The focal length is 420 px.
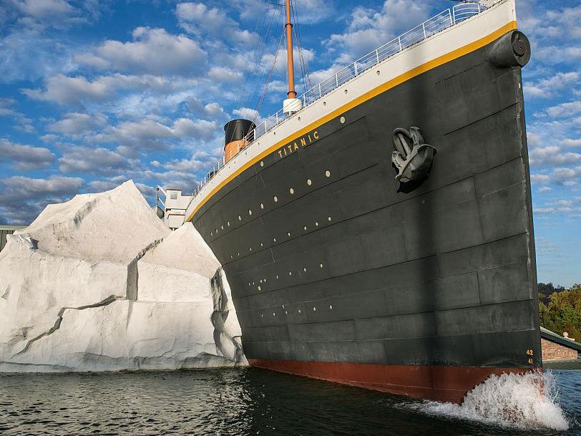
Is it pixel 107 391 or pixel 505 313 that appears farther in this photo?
pixel 107 391

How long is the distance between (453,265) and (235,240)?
9762 mm

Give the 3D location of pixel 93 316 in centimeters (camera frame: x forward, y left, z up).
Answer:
(1932, 899, -447)

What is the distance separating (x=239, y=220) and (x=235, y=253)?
5.75ft

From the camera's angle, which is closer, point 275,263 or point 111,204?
point 275,263

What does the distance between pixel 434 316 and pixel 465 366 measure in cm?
136

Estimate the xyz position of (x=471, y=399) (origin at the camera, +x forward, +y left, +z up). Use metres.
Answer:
(9.75, -4.22, -4.23)

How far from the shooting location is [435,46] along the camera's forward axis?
1058 cm

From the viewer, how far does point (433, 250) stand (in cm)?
1079

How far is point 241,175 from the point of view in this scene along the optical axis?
16.4 m

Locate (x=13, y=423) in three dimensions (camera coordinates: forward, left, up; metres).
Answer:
(10.40, 6.77, -5.03)

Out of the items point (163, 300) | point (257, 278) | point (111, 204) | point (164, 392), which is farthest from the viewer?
point (111, 204)

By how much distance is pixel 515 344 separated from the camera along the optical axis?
949cm

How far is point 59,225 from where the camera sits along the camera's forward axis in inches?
846

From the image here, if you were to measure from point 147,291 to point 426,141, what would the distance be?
48.2 ft

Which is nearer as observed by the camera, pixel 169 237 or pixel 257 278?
pixel 257 278

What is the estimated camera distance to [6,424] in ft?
34.0

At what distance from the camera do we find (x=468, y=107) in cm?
1021

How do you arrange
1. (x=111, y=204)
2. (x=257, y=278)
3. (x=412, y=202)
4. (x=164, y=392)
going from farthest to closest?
(x=111, y=204)
(x=257, y=278)
(x=164, y=392)
(x=412, y=202)

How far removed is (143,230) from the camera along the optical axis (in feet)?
76.7

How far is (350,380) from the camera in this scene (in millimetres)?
12856

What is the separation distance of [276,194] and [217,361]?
374 inches

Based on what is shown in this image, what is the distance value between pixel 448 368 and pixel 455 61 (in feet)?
24.8
